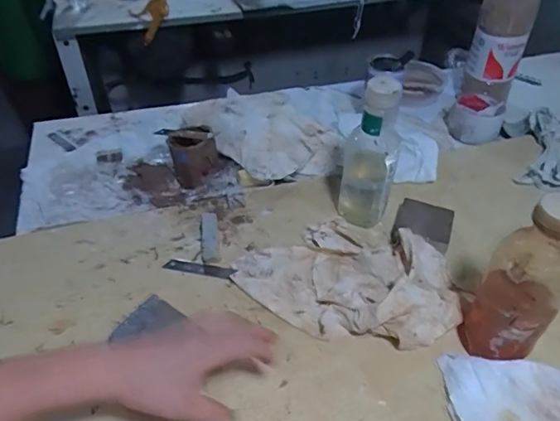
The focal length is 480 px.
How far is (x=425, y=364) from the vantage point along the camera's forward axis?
1.699ft

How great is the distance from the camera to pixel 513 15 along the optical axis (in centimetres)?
77.8

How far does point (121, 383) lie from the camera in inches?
14.50

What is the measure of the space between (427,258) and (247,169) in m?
0.289

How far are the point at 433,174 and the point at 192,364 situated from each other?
47.5 centimetres

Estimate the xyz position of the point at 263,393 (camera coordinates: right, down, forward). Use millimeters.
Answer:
(-17, 187, 496)

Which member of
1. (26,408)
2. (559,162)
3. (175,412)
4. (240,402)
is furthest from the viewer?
(559,162)

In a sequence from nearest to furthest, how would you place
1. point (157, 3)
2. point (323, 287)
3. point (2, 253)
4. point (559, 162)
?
1. point (323, 287)
2. point (2, 253)
3. point (559, 162)
4. point (157, 3)

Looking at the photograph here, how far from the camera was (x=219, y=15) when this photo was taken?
1.172 metres

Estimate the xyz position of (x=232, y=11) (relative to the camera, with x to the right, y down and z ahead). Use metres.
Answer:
(-0.114, -0.477, 1.158)

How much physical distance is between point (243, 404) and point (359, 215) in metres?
0.297

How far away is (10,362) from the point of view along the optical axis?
0.369 m

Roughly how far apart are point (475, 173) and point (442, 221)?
0.540ft

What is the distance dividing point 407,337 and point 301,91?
553 millimetres

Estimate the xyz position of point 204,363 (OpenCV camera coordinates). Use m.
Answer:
(-0.063, 0.127, 0.403)

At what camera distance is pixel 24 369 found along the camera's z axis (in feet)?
1.200

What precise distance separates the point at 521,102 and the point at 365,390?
69.6 cm

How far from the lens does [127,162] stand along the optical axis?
0.771 meters

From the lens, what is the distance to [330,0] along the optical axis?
1.248 metres

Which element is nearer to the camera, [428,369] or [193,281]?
[428,369]

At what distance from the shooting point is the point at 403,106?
0.859 metres

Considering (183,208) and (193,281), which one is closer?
(193,281)

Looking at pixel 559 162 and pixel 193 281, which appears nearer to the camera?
pixel 193 281
